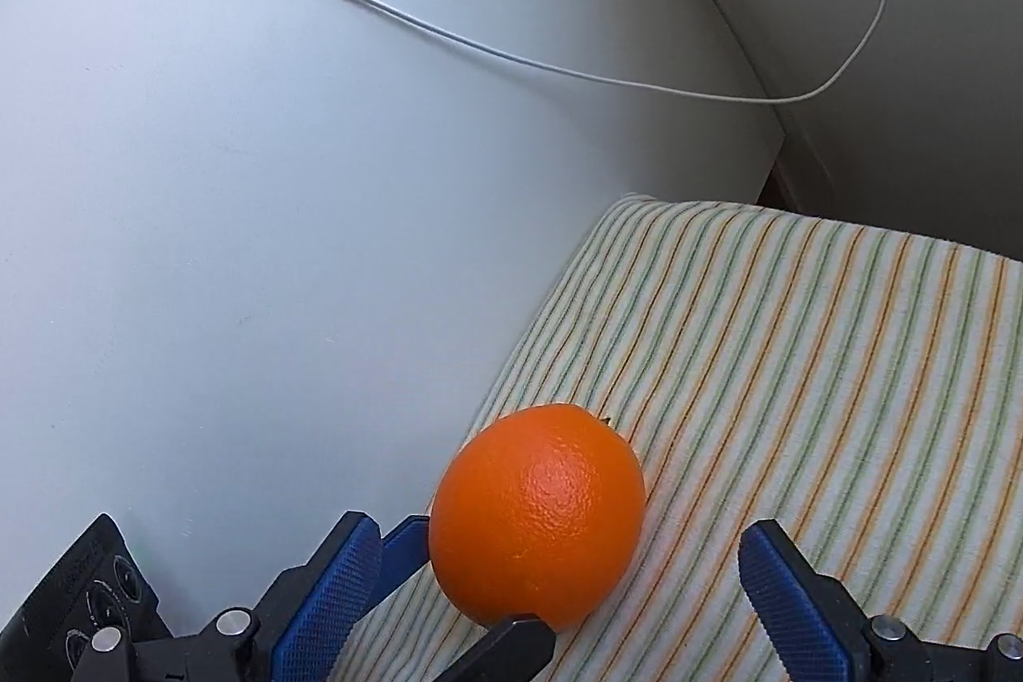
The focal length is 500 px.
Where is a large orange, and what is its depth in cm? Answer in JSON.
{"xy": [540, 505], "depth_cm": 11.4}
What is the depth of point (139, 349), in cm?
12.9
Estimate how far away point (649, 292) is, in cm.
19.1
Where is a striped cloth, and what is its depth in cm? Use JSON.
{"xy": [961, 428], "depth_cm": 9.9}
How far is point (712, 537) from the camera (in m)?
0.136
